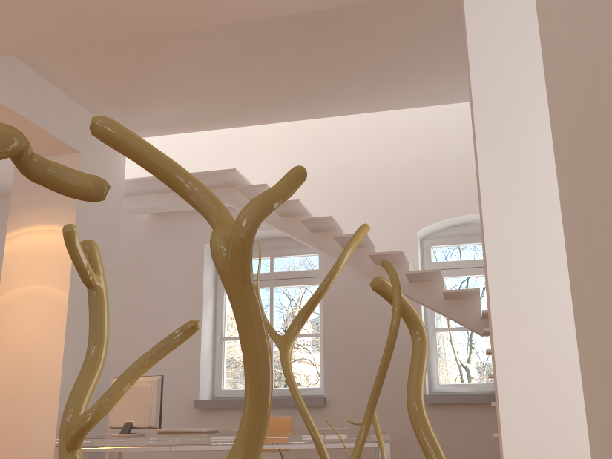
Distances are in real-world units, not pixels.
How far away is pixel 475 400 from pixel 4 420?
3938mm

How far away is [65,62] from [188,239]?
9.04 feet

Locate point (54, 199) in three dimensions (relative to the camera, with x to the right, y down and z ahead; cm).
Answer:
(-207, -25, 549)

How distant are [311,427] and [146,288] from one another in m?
7.02

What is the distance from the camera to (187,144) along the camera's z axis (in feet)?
24.7

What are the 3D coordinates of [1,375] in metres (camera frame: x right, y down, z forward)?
(-2.35, 1.13, 5.21)

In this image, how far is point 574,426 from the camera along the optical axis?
2281 mm

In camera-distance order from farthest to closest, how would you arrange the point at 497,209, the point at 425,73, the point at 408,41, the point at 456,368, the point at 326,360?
the point at 456,368, the point at 326,360, the point at 425,73, the point at 408,41, the point at 497,209

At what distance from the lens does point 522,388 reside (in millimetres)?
2354

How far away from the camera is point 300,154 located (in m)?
7.15

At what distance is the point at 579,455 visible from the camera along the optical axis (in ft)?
7.40

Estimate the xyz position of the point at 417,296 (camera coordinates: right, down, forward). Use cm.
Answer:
(98, 60, 579)

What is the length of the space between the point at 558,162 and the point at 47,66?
16.7 ft

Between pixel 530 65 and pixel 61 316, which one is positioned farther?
pixel 61 316

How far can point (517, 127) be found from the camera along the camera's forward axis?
259cm

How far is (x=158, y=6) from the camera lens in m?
3.50

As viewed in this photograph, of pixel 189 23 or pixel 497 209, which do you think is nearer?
pixel 497 209

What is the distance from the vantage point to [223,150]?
7.40m

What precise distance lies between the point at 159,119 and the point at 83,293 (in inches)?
64.3

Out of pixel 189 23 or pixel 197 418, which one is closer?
pixel 189 23

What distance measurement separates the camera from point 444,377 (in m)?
8.22

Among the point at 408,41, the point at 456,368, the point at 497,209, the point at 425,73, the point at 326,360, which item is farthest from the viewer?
the point at 456,368

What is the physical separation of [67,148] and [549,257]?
13.9 feet
